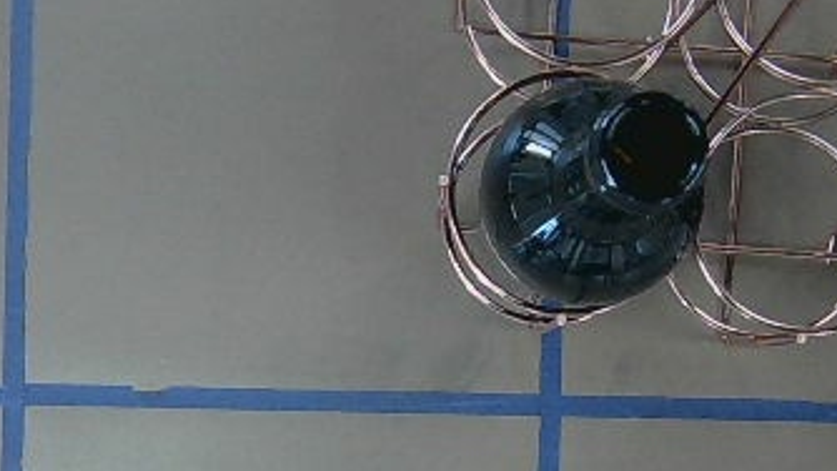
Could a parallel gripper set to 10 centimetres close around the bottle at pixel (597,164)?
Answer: yes
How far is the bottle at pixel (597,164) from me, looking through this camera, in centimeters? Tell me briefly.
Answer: Seen from the camera, the bottle at pixel (597,164) lies at a depth of 27.3 centimetres.
